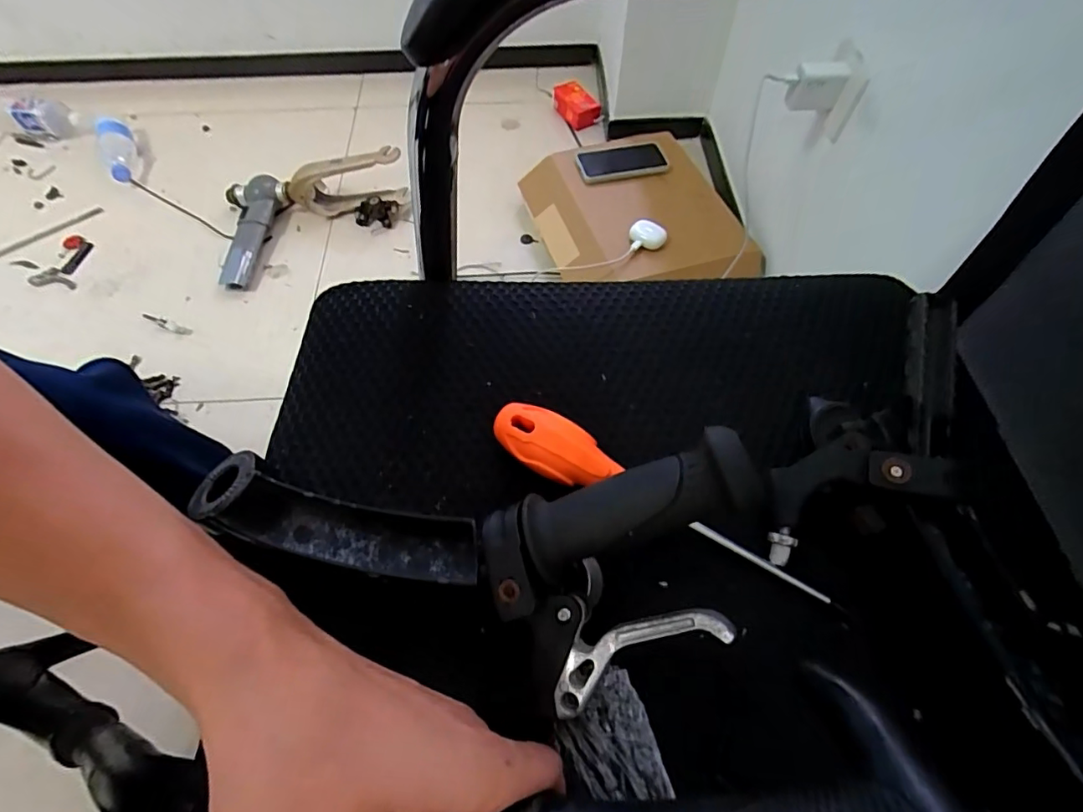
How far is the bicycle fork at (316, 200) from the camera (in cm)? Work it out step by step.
Edges: (219, 281), (405, 188)
Real size ≈ 40.1 cm
Size in the image = √((405 − 219)² + (281 − 188)²) = 208 px
Focal length ≈ 520 px
Distance = focal length × real size ÷ size in the image = 520 × 40.1 ÷ 208 = 100.2 cm
